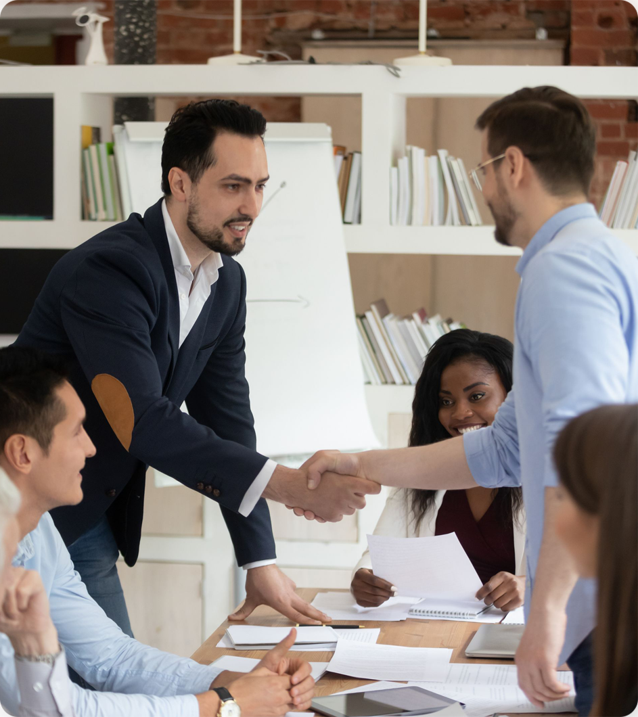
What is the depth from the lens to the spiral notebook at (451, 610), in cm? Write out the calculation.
Edge pixels: (410, 607), (505, 613)
Actual span across the line of sight ≈ 19.9 cm
Apparent span = sqrt((505 - 410)^2 + (613 - 607)^2) = 95 px
Focal length ≈ 2320 px
Depth = focal length * actual span / apparent span = 2320 * 19.9 / 95 = 486.0 cm
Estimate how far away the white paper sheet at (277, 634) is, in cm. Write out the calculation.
Edge pixels: (227, 636), (338, 637)
Actual span across the line of sight ≈ 22.5 cm
Apparent span = sqrt((338 - 227)^2 + (637 - 636)^2) = 111 px
Depth = focal length * actual span / apparent span = 2320 * 22.5 / 111 = 470.3 cm
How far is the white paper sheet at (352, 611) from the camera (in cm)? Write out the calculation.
Edge pixels: (311, 603), (409, 609)
Actual span across the line of sight ≈ 20.8 cm
Apparent span = sqrt((409 - 311)^2 + (609 - 603)^2) = 98 px
Depth = focal length * actual span / apparent span = 2320 * 20.8 / 98 = 492.4 cm
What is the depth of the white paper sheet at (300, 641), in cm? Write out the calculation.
Edge pixels: (221, 638), (377, 638)
Actual span across the line of sight ≈ 31.3 cm
Apparent span = 377 - 221 = 156 px
Depth = focal length * actual span / apparent span = 2320 * 31.3 / 156 = 465.5 cm
